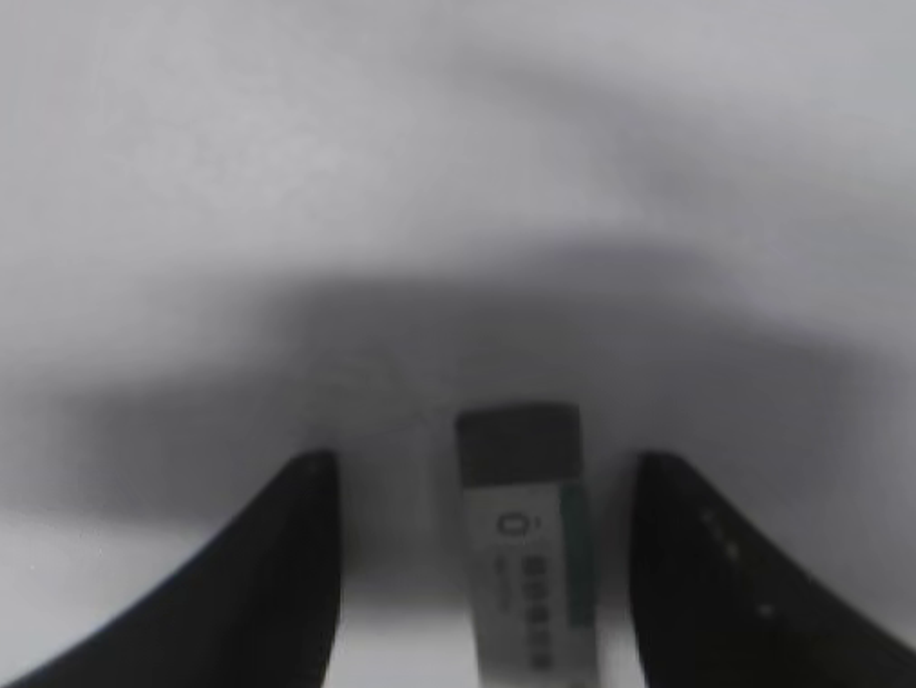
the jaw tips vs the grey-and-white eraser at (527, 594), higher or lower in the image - Higher
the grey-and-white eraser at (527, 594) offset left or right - Right by 0.6 centimeters
